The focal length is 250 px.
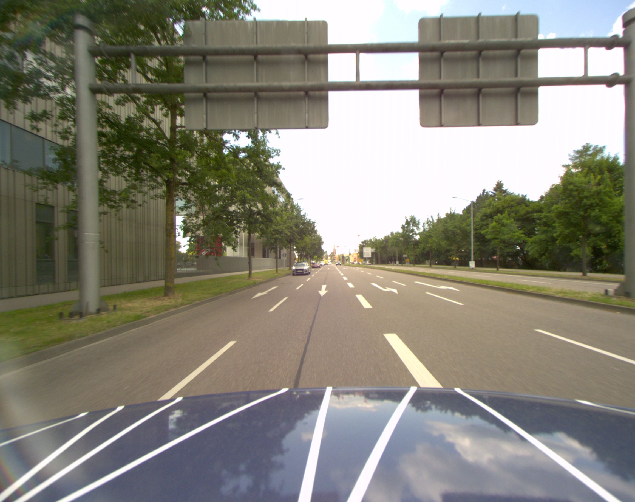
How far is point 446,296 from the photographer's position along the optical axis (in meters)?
9.99

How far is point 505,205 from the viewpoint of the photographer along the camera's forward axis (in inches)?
1457

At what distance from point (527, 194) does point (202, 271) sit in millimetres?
46110

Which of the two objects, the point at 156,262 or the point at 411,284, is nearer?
the point at 411,284

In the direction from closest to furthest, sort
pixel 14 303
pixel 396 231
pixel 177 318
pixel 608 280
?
pixel 177 318
pixel 14 303
pixel 608 280
pixel 396 231

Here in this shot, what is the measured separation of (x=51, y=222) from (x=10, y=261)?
2.43 meters

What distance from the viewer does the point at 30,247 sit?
11686mm

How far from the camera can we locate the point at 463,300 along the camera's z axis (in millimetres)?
8873

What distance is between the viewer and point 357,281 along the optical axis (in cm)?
1811

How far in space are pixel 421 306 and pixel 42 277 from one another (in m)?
16.6

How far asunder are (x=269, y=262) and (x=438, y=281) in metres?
41.1

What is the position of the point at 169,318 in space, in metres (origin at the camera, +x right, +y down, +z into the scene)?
(-4.48, 2.08, 7.79)

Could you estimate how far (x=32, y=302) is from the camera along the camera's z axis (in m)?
10.5

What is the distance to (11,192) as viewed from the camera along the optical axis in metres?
11.2

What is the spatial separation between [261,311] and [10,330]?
5.89m

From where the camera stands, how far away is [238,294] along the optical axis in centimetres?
1332

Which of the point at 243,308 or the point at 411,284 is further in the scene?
the point at 411,284

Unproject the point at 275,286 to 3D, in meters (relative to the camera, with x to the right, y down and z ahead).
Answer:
(-2.81, 2.42, 16.95)

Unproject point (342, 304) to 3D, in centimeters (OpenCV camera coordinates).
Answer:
(97, 199, 913)

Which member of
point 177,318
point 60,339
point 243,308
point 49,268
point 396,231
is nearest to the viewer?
point 60,339

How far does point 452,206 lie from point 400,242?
29.1 meters

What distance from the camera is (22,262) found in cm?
1136

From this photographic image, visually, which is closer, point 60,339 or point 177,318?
point 60,339
